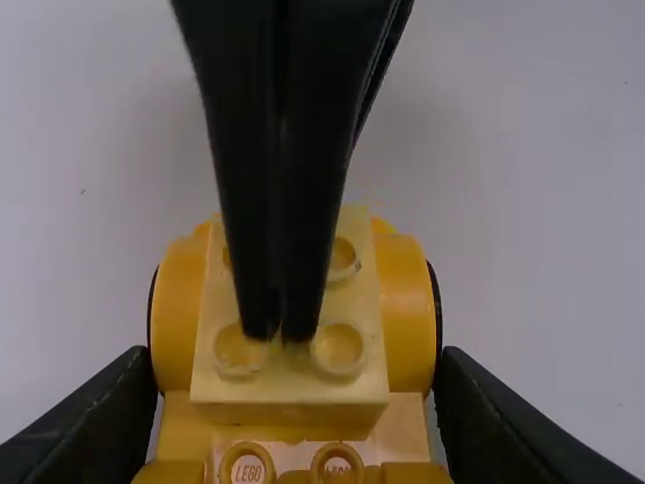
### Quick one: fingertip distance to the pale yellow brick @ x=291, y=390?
About 2.5 cm

